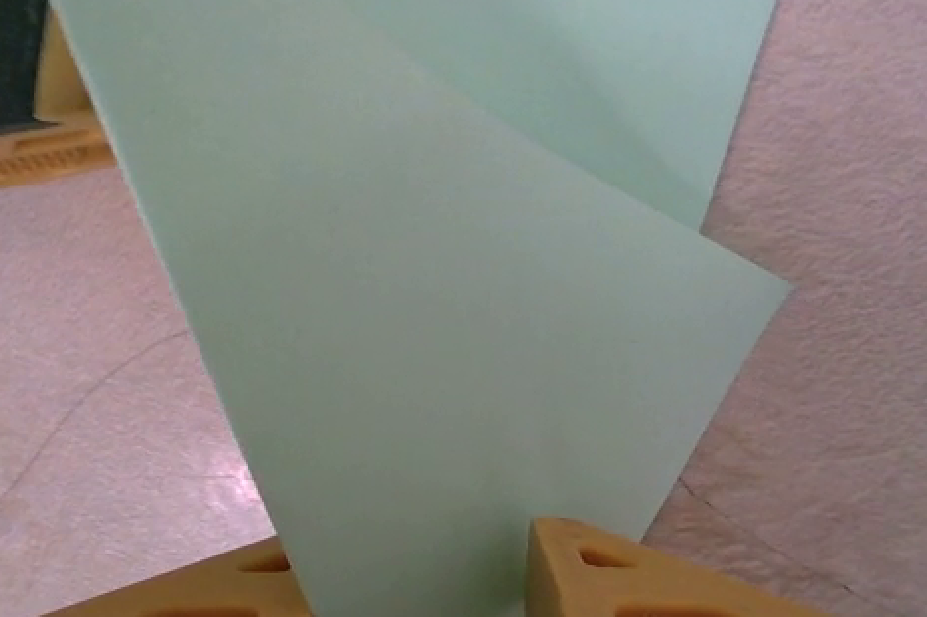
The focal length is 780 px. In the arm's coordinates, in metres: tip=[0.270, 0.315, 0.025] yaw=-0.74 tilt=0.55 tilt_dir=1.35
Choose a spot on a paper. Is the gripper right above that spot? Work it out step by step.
Paper: at (439, 302)
Going straight down, the gripper lands at: (439, 556)
Offset right in the picture ≈ 0.004 m
Offset up in the picture ≈ 0.031 m
Picture right, in the arm's axes = (cos(yaw), sin(yaw)) = (cos(-0.74), sin(-0.74)) = (0.738, -0.674)
Picture up, in the arm's axes = (-sin(yaw), cos(yaw)) = (0.674, 0.738)
Move = offset right × picture right + offset up × picture up = 0.004 × (0.738, -0.674) + 0.031 × (0.674, 0.738) = (0.024, 0.020) m
Goal = tip + move = (0.270, 0.315) + (0.024, 0.020) = (0.294, 0.335) m
Length of the move = √(0.024² + 0.020²) = 0.031 m
Lined up (within 0.02 m)? 0.031 ≥ 0.02, so no
